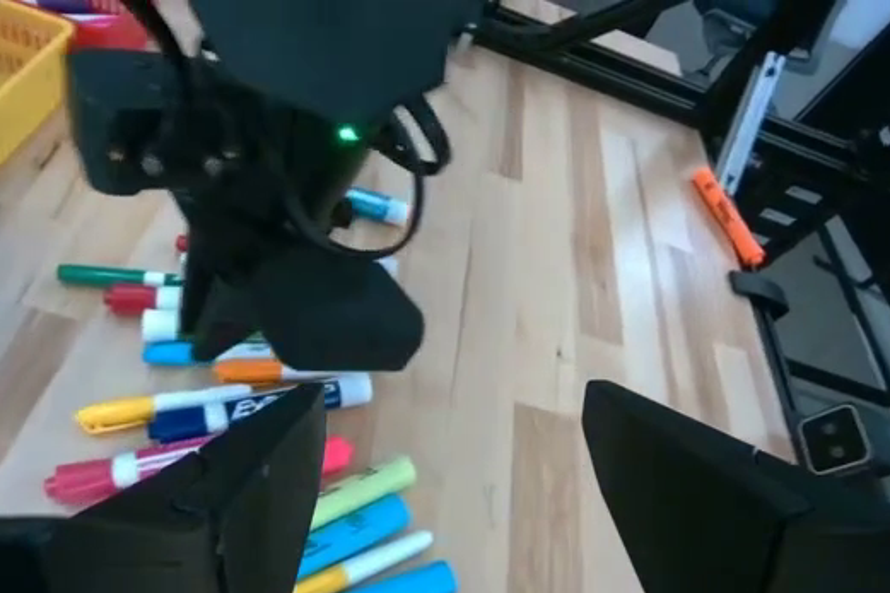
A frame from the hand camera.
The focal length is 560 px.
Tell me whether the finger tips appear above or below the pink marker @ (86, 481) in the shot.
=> Above.
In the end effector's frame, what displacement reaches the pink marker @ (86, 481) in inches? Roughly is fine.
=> Left 6 inches, down 4 inches, forward 5 inches.
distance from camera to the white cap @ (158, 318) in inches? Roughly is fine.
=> 12 inches.
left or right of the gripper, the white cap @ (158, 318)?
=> Left.
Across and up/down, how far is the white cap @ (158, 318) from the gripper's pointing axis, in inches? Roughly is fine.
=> Left 6 inches, down 2 inches.
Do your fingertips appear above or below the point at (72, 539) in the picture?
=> Above.
